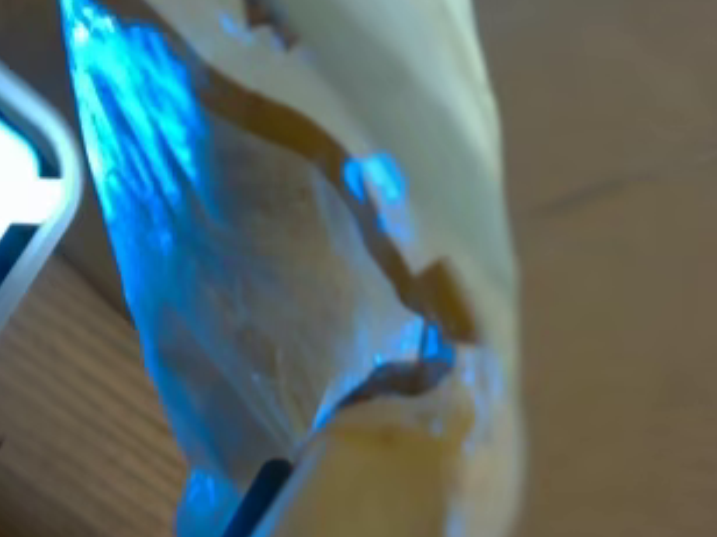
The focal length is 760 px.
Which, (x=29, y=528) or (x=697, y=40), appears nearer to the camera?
(x=697, y=40)

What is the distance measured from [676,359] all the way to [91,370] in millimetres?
208

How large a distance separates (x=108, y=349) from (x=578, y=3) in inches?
8.27

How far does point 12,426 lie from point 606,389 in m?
0.21

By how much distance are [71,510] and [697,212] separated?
224mm

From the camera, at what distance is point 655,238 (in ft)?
0.74

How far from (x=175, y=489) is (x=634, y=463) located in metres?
0.18

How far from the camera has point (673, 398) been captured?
26.7 centimetres

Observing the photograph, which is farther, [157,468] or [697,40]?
[157,468]

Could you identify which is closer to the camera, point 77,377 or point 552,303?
point 552,303

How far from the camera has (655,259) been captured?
0.23 meters

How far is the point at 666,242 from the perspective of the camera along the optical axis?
8.87 inches

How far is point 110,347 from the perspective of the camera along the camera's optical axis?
29.4 centimetres

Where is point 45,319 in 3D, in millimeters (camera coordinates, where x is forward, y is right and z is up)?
(275, -116, -19)

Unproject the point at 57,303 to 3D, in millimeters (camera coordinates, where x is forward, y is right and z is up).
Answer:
(281, -114, -13)

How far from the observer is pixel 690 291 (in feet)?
0.77

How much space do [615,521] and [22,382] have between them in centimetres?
24.1

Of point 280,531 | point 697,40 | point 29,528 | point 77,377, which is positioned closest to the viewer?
point 280,531

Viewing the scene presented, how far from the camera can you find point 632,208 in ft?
0.72

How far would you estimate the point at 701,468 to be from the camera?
0.946 feet

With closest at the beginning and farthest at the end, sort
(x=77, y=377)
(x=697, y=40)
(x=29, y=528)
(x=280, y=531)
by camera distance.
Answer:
(x=280, y=531) → (x=697, y=40) → (x=29, y=528) → (x=77, y=377)

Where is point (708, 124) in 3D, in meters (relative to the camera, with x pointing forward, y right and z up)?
(0.198, 0.090, 0.037)

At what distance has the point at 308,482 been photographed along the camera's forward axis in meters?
0.08
